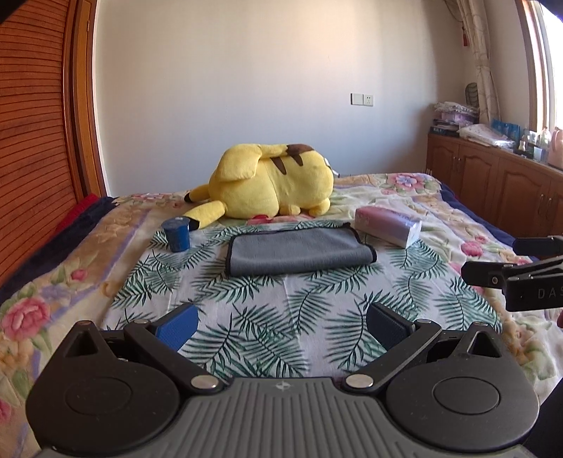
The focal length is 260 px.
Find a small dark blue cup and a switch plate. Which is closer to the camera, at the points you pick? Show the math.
Small dark blue cup: at (176, 231), depth ≈ 54.4 cm
Switch plate: at (356, 99), depth ≈ 157.2 cm
Depths: 54.4 < 157.2
Closer to the camera: small dark blue cup
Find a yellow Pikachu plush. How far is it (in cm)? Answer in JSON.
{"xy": [255, 180], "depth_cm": 73.3}
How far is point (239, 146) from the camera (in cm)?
74.1
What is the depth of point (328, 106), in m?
1.590
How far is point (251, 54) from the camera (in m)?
1.373
